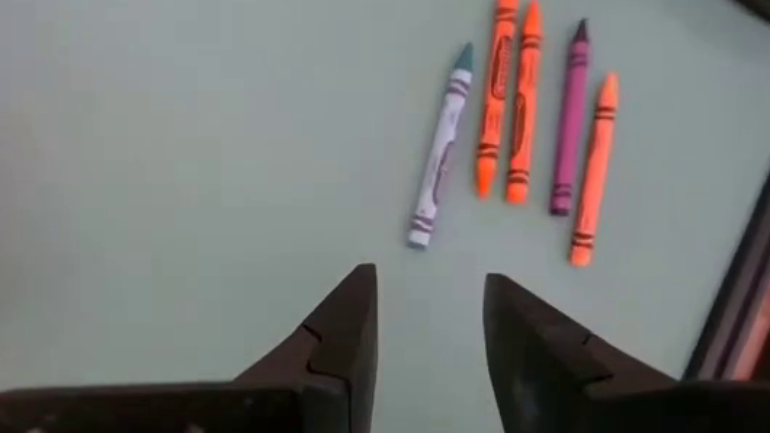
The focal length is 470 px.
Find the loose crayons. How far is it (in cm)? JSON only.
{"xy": [517, 115], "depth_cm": 21.1}
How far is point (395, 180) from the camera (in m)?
0.201
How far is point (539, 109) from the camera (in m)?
0.216
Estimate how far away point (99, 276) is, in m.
0.176
